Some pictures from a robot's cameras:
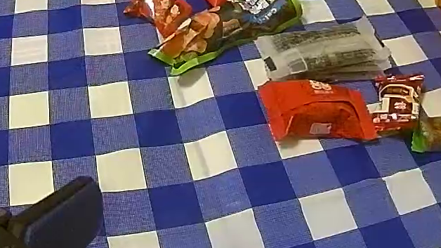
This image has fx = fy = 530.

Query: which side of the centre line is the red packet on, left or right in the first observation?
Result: Right
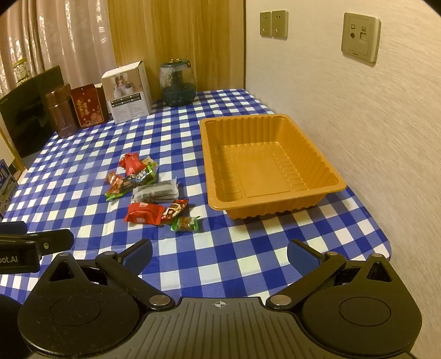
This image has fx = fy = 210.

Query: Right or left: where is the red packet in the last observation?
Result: Left
